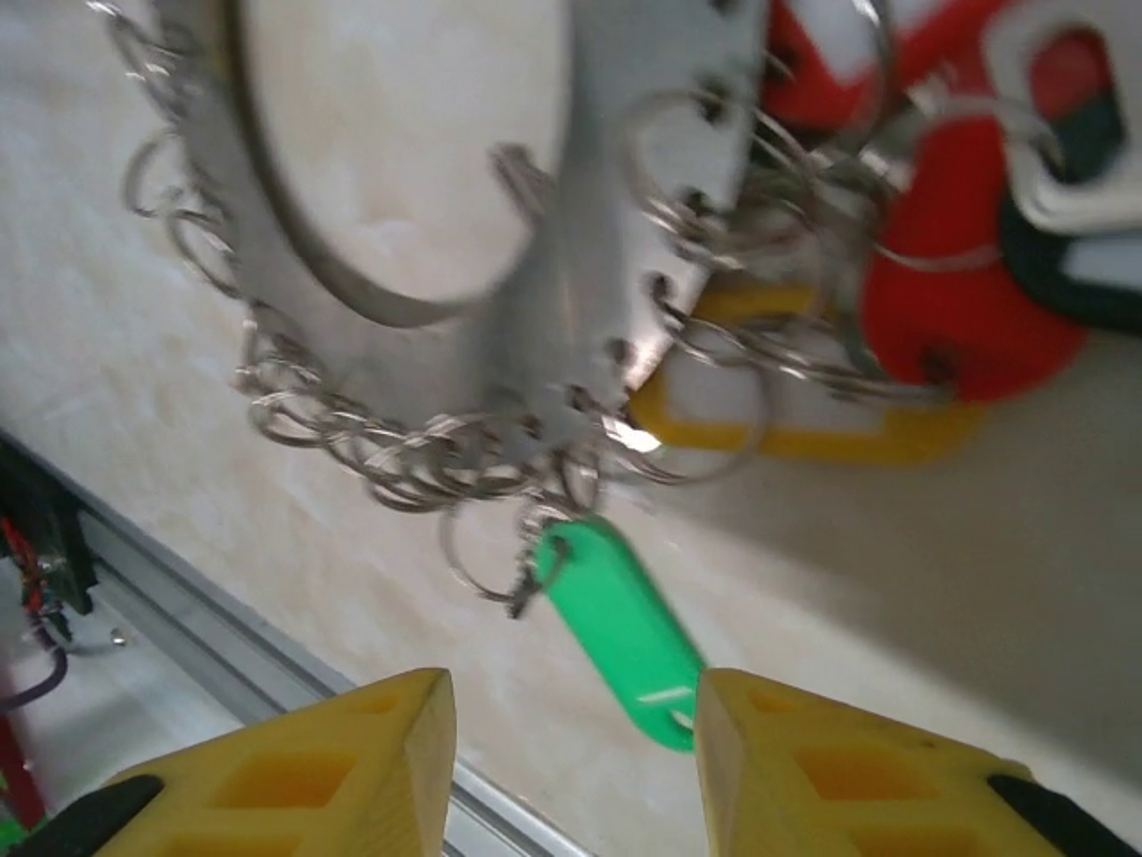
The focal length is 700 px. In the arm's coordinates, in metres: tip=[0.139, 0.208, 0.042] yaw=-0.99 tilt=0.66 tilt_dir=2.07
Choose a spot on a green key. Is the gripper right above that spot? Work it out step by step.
Green key: at (618, 631)
Spot straight below the gripper: (695, 586)
Error right in the picture ≈ -0.013 m
Error up in the picture ≈ -0.014 m
Picture right, in the arm's axes = (cos(yaw), sin(yaw)) = (cos(-0.99), sin(-0.99)) = (0.549, -0.836)
Picture up, in the arm's axes = (-sin(yaw), cos(yaw)) = (0.836, 0.549)
Move = error right × picture right + error up × picture up = -0.013 × (0.549, -0.836) + (-0.014) × (0.836, 0.549) = (-0.019, 0.003) m
Target = tip + move = (0.139, 0.208) + (-0.019, 0.003) = (0.120, 0.211) m
Length of the move = √((-0.019)² + 0.003²) = 0.019 m
Lined up (within 0.02 m)? 0.019 < 0.02, so yes
